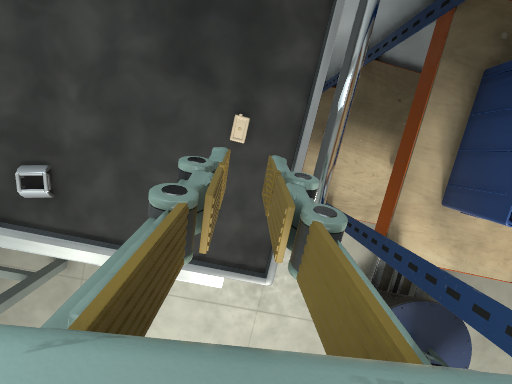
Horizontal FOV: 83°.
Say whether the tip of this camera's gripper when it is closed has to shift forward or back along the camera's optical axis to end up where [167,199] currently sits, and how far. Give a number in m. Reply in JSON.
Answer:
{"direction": "back", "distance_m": 0.084}

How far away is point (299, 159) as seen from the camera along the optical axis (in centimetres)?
28.8

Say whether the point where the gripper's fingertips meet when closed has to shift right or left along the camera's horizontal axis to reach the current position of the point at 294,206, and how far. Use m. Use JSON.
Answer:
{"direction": "right", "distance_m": 0.024}

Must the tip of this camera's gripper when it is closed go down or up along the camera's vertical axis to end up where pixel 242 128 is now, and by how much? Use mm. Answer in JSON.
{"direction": "up", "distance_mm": 56}

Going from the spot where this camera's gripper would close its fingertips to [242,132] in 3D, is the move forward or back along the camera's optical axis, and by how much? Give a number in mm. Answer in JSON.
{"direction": "forward", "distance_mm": 86}

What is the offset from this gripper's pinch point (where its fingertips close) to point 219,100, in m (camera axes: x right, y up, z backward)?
(-0.029, 0.084, -0.084)

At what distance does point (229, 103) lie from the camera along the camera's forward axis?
0.936ft

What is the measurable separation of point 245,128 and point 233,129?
0.039 ft

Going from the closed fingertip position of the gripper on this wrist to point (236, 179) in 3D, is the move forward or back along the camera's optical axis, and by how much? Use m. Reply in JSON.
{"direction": "forward", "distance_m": 0.097}

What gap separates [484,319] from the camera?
289mm

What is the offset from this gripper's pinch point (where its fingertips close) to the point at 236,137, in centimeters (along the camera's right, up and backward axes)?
(-1.3, 4.8, -8.6)

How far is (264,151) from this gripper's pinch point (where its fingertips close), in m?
0.102

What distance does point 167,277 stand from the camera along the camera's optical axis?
0.107 meters

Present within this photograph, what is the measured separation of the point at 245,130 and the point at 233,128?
12mm

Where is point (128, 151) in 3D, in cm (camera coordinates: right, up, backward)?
(-12.6, 4.0, -28.5)

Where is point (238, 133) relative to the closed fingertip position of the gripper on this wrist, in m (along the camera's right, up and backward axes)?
(-0.011, 0.051, -0.085)

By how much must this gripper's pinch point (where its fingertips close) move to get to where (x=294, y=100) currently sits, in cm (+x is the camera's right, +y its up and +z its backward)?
(4.5, 8.5, -8.9)

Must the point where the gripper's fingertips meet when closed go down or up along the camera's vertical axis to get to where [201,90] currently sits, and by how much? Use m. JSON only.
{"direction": "up", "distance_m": 0.093}

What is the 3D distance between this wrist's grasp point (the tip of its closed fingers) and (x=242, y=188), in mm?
99

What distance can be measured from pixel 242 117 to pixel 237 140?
2.3 centimetres
